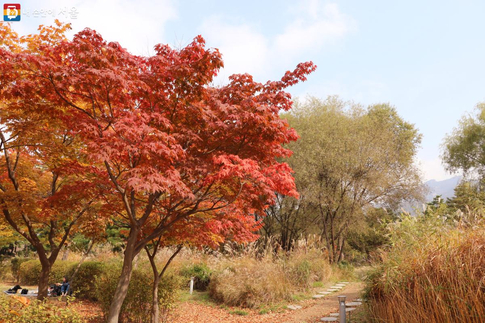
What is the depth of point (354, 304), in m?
7.176
